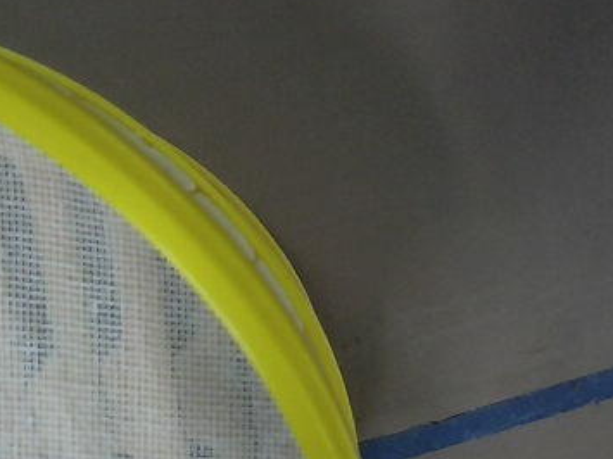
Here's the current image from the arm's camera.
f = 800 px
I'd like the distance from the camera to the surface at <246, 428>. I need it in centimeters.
15.1
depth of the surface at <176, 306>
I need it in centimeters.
15.0
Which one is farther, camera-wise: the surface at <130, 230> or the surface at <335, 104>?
surface at <335, 104>
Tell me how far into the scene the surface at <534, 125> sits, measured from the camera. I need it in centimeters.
25.0
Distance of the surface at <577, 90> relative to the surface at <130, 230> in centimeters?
16.0
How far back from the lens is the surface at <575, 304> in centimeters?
25.6
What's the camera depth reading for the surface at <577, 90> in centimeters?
25.0
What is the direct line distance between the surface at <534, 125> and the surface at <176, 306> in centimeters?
14.5
